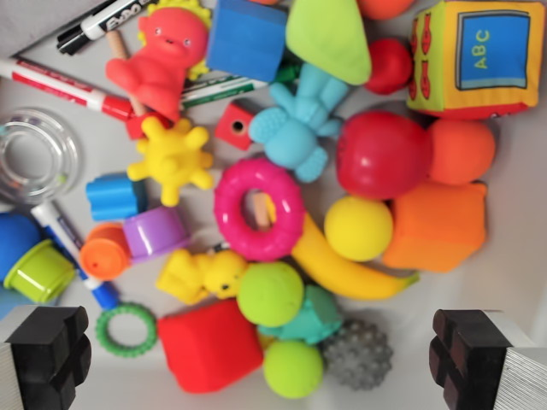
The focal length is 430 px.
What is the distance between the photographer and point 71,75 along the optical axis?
38.3cm

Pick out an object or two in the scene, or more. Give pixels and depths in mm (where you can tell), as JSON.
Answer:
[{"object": "red block", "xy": [209, 346], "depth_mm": 410}, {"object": "yellow ball", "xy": [358, 228], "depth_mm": 376}, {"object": "red apple", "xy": [382, 154], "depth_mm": 345}, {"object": "yellow spiky toy", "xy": [173, 157], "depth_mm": 354}, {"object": "yellow banana", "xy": [342, 270], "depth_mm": 411}, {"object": "pink ring", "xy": [259, 208]}]

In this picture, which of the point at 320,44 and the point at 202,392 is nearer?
the point at 320,44

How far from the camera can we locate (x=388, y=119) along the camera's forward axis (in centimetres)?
35.1

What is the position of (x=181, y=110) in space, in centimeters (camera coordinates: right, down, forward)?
(-9.0, -8.7, 39.5)

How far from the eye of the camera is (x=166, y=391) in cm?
45.0

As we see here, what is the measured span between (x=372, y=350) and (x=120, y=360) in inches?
10.57

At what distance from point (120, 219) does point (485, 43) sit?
0.34m

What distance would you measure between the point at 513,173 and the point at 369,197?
0.13 meters

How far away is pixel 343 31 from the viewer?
0.30m

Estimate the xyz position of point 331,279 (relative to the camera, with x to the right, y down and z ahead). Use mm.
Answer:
(48, 70, 412)

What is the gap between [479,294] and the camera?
0.42 meters

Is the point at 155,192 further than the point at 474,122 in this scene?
Yes

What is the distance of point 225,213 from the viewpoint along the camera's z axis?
40.2 centimetres

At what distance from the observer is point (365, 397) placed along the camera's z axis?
445 millimetres

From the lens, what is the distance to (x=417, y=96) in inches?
14.22

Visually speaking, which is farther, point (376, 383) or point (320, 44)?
point (376, 383)

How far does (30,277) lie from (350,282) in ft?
0.94
